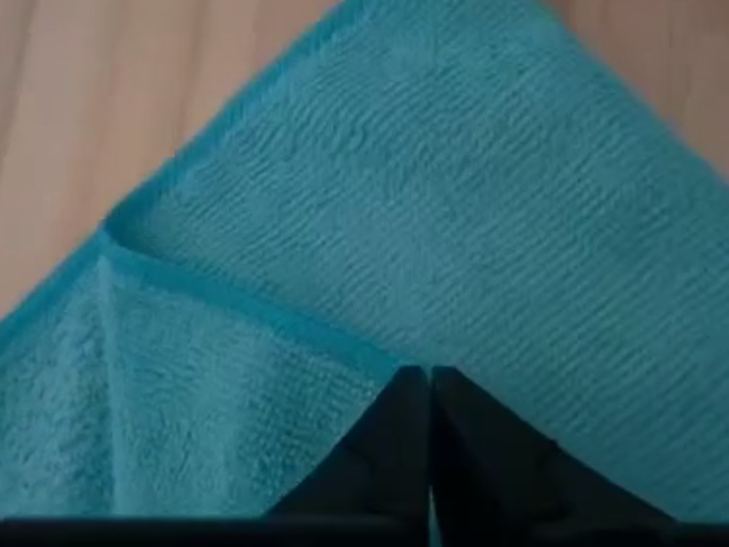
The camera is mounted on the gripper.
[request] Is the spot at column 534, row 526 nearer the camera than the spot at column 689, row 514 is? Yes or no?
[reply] yes
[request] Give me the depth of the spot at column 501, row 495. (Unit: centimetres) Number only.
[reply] 6.4
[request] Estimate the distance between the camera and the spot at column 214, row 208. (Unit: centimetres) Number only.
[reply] 13.9
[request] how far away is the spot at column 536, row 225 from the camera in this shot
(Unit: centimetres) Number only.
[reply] 11.4
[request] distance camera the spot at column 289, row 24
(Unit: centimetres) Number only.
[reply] 14.4
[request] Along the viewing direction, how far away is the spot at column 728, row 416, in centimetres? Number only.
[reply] 9.7
